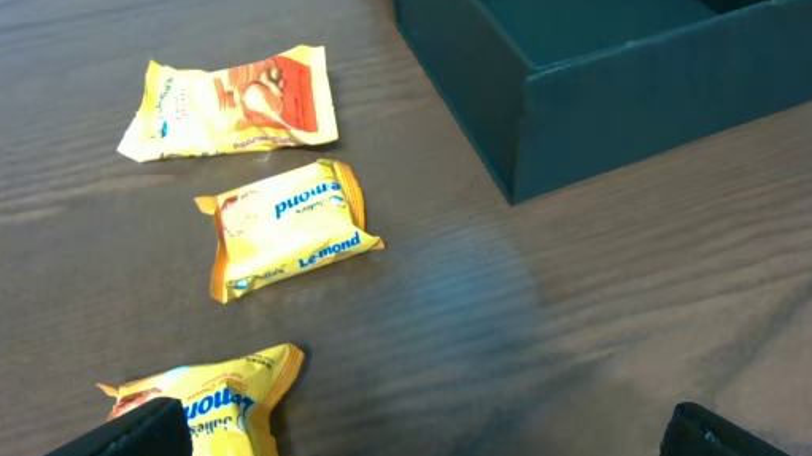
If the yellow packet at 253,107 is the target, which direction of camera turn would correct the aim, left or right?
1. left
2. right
1
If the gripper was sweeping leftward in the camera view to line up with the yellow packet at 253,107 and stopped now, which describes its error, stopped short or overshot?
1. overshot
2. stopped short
2
